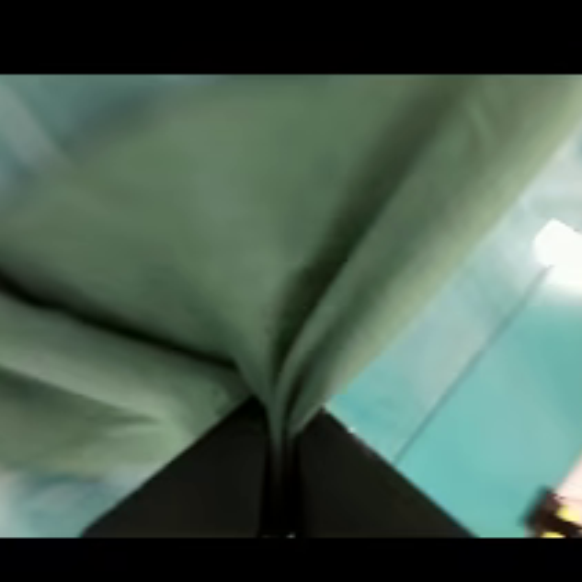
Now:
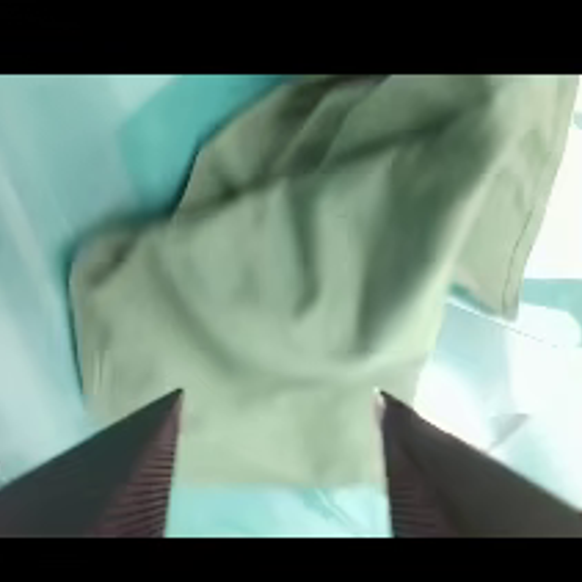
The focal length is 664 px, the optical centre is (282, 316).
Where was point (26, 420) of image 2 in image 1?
out of view
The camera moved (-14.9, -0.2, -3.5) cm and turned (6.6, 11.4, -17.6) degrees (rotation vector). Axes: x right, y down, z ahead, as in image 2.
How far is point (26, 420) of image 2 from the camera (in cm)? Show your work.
Match in image 1: out of view, so can't triangulate
Estimated depth ≈ 33.0 cm
